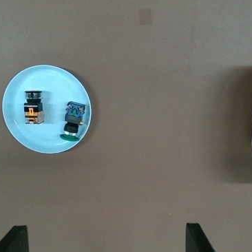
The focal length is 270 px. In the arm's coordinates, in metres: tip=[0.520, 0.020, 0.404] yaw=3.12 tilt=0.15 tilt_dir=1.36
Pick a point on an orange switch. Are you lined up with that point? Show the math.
Orange switch: pixel (34, 108)
Where the gripper would land: (125, 111)
Offset right in the picture ≈ -0.182 m
Offset up in the picture ≈ 0.015 m
Picture right, in the arm's axes = (cos(yaw), sin(yaw)) = (cos(3.12), sin(3.12)) = (-1.000, 0.022)
Picture up, in the arm's axes = (-sin(yaw), cos(yaw)) = (-0.022, -1.000)
Move = offset right · picture right + offset up · picture up = -0.182 · (-1.000, 0.022) + 0.015 · (-0.022, -1.000) = (0.182, -0.019) m
Target = tip + move = (0.520, 0.020) + (0.182, -0.019) = (0.702, 0.001) m
Length of the move = √(0.182² + (-0.019)²) = 0.183 m
Lined up (within 0.02 m)? 0.183 ≥ 0.02, so no
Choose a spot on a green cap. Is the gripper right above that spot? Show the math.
Green cap: pixel (72, 120)
Where the gripper would land: (125, 111)
Offset right in the picture ≈ -0.108 m
Offset up in the picture ≈ -0.012 m
Picture right, in the arm's axes = (cos(yaw), sin(yaw)) = (cos(3.12), sin(3.12)) = (-1.000, 0.022)
Picture up, in the arm's axes = (-sin(yaw), cos(yaw)) = (-0.022, -1.000)
Move = offset right · picture right + offset up · picture up = -0.108 · (-1.000, 0.022) + (-0.012) · (-0.022, -1.000) = (0.108, 0.010) m
Target = tip + move = (0.520, 0.020) + (0.108, 0.010) = (0.628, 0.030) m
Length of the move = √(0.108² + 0.010²) = 0.108 m
Lined up (within 0.02 m)? 0.108 ≥ 0.02, so no
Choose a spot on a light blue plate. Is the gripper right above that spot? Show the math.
Light blue plate: pixel (50, 85)
Where the gripper would land: (125, 111)
Offset right in the picture ≈ -0.156 m
Offset up in the picture ≈ 0.057 m
Picture right, in the arm's axes = (cos(yaw), sin(yaw)) = (cos(3.12), sin(3.12)) = (-1.000, 0.022)
Picture up, in the arm's axes = (-sin(yaw), cos(yaw)) = (-0.022, -1.000)
Move = offset right · picture right + offset up · picture up = -0.156 · (-1.000, 0.022) + 0.057 · (-0.022, -1.000) = (0.155, -0.060) m
Target = tip + move = (0.520, 0.020) + (0.155, -0.060) = (0.675, -0.040) m
Length of the move = √(0.155² + (-0.060)²) = 0.166 m
Lined up (within 0.02 m)? 0.166 ≥ 0.02, so no
